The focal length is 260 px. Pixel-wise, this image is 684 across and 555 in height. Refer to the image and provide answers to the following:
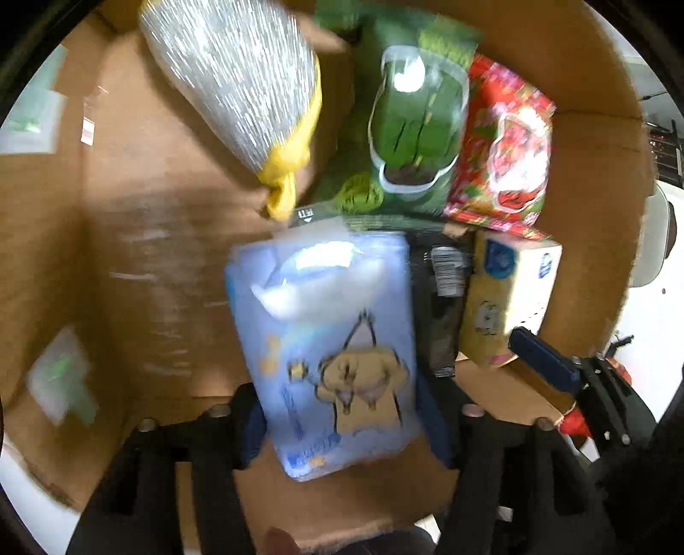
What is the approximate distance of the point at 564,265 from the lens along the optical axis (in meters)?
0.156

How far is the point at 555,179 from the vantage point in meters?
0.154

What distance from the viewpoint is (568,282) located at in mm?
154

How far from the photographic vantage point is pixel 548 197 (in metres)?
0.164

